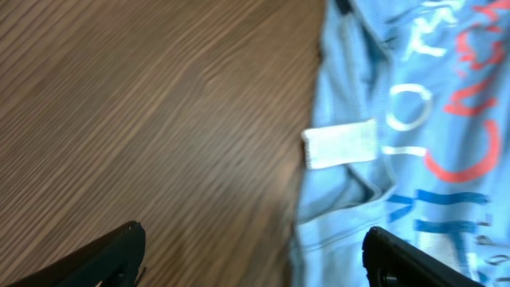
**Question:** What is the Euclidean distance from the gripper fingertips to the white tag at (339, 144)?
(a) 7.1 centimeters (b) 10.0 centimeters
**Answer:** b

